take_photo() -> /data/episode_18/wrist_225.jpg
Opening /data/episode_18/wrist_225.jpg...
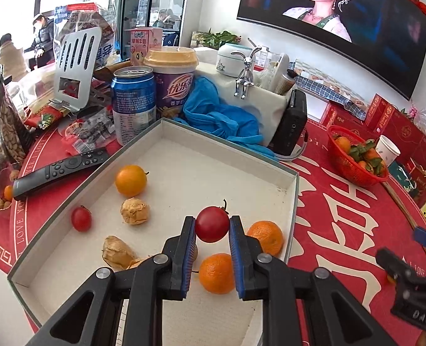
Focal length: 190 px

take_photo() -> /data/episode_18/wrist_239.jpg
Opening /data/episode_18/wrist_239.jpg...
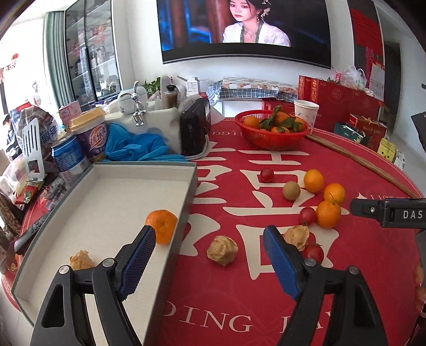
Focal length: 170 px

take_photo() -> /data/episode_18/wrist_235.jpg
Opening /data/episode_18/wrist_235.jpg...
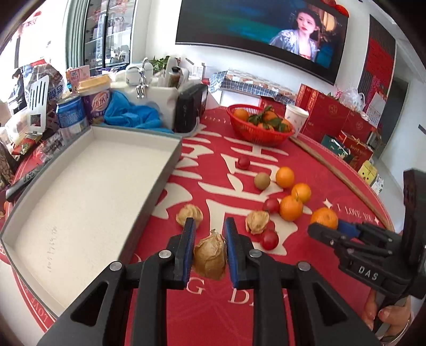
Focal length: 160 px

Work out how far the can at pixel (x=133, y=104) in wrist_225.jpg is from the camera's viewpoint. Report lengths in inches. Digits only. 8.3
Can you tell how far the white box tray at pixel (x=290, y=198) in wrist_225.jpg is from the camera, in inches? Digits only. 8.3
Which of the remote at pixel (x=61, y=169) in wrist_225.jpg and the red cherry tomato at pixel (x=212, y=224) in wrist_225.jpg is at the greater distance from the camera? remote
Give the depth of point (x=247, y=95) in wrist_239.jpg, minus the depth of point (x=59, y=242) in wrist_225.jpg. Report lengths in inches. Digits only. 49.7
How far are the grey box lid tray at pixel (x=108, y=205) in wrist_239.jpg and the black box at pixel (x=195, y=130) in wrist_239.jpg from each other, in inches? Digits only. 7.5
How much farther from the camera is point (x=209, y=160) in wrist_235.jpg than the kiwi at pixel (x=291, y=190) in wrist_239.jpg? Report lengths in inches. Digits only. 2.8
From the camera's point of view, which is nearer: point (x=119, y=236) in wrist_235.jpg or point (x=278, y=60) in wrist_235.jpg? point (x=119, y=236) in wrist_235.jpg
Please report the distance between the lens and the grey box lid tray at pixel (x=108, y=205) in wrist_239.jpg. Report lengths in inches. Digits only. 8.6
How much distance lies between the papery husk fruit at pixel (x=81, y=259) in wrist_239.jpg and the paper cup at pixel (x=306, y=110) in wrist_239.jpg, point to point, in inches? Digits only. 19.8
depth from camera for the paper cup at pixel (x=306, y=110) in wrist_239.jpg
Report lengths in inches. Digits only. 14.0
